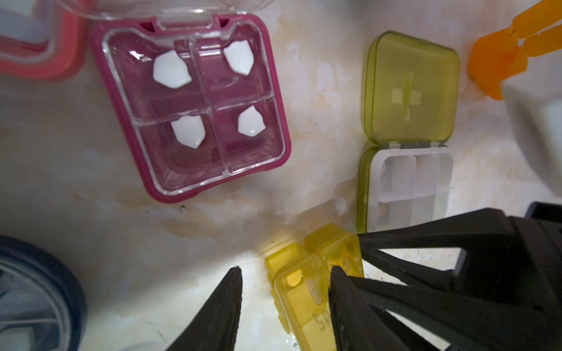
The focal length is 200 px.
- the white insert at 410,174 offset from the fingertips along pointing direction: 0.069 m
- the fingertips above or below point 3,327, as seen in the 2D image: above
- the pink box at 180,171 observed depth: 0.089 m
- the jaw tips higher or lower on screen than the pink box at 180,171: lower
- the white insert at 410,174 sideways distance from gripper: right by 0.097 m
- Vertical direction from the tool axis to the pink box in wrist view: up
